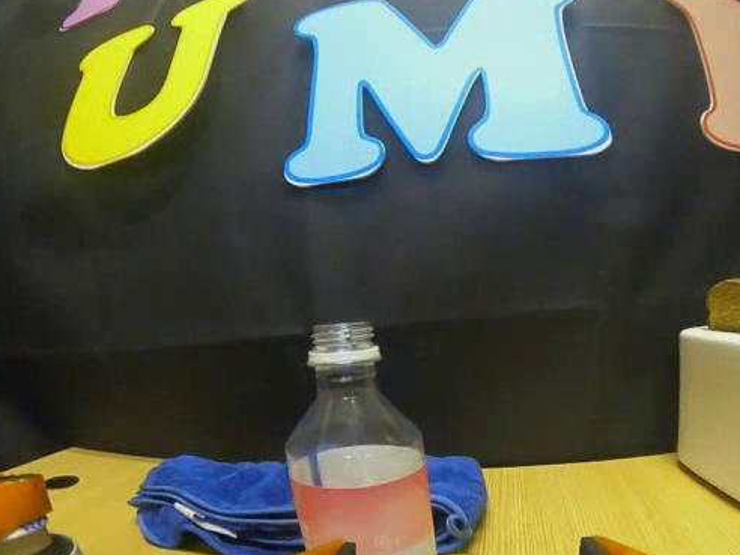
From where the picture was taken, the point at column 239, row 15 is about 63 centimetres away.
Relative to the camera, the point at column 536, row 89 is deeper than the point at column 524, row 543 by 19 centimetres.
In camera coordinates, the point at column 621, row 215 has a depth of 46 centimetres.
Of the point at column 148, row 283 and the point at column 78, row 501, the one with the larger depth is the point at column 148, row 283.
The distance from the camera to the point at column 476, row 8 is 53 centimetres.
